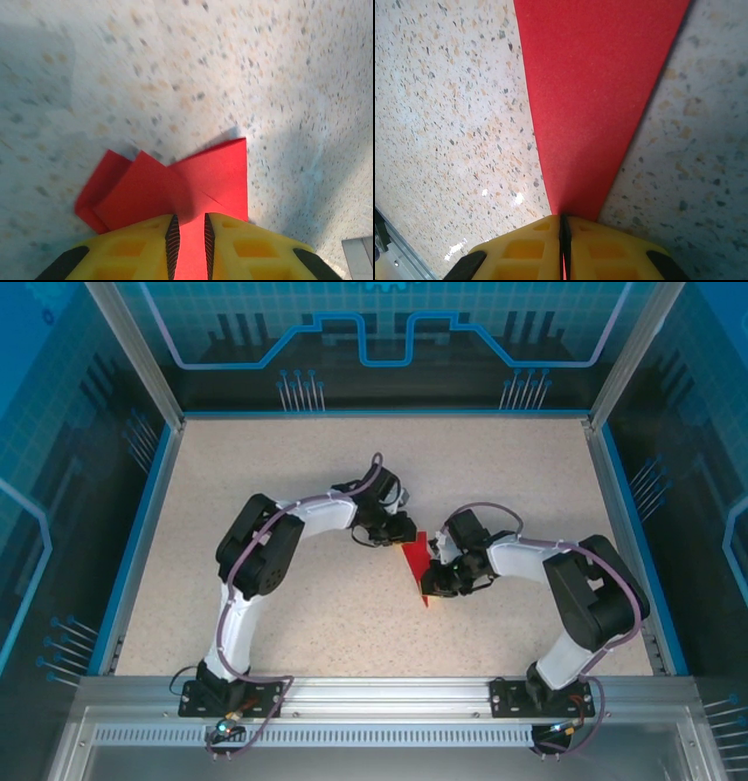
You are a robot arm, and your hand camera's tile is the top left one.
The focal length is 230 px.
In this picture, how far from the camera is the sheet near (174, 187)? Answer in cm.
8.6
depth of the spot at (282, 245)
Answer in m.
0.064
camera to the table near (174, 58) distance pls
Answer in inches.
3.0
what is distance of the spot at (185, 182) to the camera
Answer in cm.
8.9
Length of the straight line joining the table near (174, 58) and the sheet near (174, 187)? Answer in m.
0.047
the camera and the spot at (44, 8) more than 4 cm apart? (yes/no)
yes
